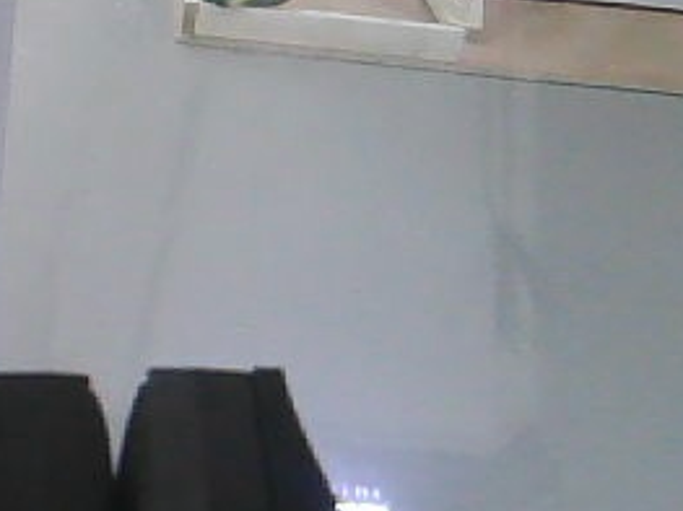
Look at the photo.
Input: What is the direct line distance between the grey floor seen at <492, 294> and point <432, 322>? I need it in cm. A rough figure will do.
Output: roughly 3 centimetres
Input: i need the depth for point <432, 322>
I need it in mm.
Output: roughly 599 millimetres
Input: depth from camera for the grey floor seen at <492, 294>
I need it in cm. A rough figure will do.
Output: roughly 59 centimetres
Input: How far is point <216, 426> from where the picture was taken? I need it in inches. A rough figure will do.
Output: roughly 4 inches
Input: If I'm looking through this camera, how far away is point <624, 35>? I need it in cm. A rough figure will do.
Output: roughly 53 centimetres
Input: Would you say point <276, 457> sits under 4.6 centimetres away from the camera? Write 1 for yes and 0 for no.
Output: 0
